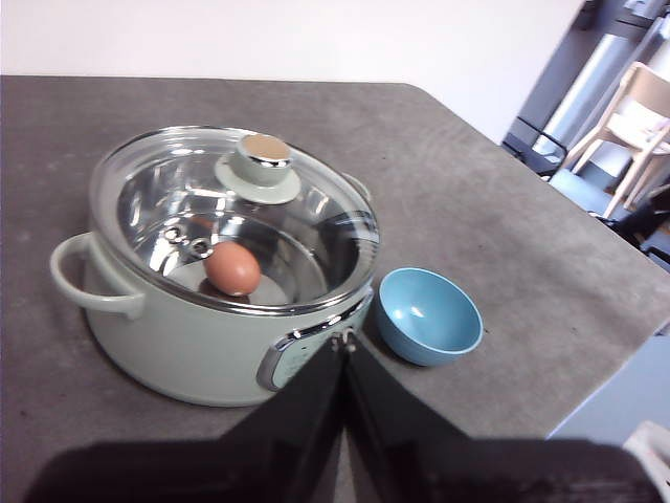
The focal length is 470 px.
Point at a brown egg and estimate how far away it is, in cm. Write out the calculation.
Pixel: (232, 267)
Edges: (212, 254), (257, 287)
Span in the image = √((257 − 212)² + (287 − 254)²) = 56 px
Actual span ≈ 5.0 cm
Depth = focal length × actual span ÷ span in the image = 470 × 5.0 ÷ 56 = 42.0 cm
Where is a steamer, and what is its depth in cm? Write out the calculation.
Pixel: (210, 345)
Edges: (89, 201), (343, 329)
Span in the image = √((343 − 89)² + (329 − 201)²) = 284 px
Actual span ≈ 20.8 cm
Depth = focal length × actual span ÷ span in the image = 470 × 20.8 ÷ 284 = 34.4 cm
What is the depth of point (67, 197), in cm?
53.8
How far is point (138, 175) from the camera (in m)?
0.408
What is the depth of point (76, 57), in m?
0.732
